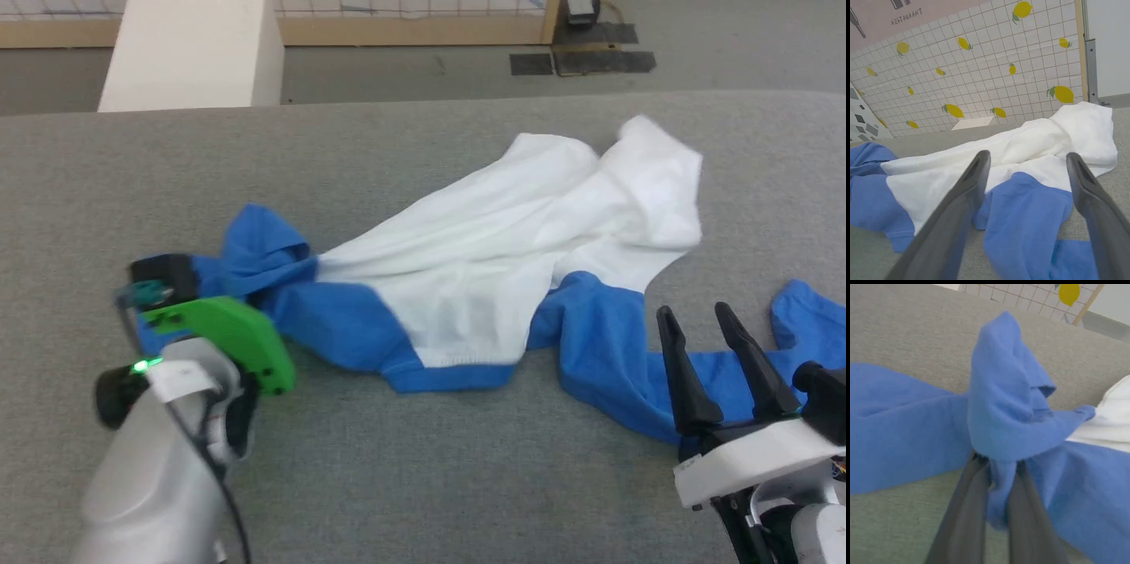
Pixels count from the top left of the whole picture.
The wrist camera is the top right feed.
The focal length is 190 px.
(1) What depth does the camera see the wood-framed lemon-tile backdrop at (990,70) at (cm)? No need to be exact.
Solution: The depth of the wood-framed lemon-tile backdrop at (990,70) is 86 cm.
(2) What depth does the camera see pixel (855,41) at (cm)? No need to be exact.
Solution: The depth of pixel (855,41) is 101 cm.
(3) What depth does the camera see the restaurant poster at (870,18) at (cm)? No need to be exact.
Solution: The depth of the restaurant poster at (870,18) is 91 cm.
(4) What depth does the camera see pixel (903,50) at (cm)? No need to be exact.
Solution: The depth of pixel (903,50) is 96 cm.
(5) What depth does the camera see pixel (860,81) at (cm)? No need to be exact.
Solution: The depth of pixel (860,81) is 117 cm.
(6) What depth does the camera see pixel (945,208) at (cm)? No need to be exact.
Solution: The depth of pixel (945,208) is 8 cm.
